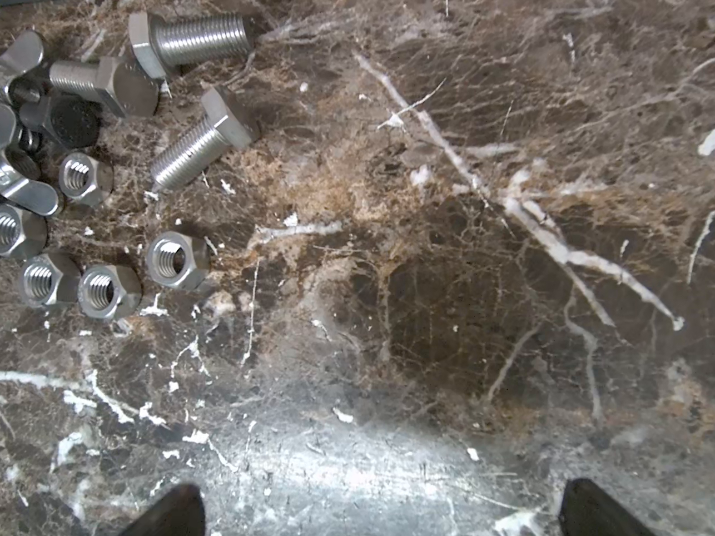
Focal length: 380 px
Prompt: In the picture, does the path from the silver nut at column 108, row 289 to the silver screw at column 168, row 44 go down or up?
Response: up

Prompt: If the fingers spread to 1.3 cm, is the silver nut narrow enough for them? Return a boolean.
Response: False

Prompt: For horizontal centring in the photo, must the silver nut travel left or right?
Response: right

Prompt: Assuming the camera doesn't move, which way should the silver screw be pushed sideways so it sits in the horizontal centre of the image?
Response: right

